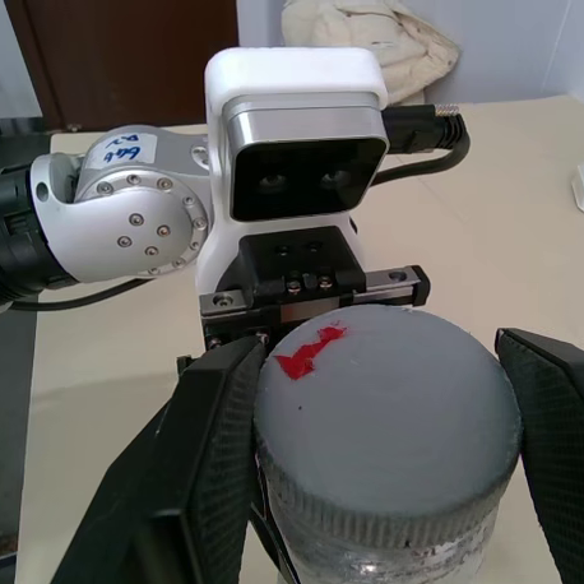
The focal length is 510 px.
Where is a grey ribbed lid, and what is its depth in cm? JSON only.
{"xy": [381, 408], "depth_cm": 8.8}
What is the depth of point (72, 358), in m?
0.35
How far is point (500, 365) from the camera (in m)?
0.10
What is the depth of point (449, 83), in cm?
108.1
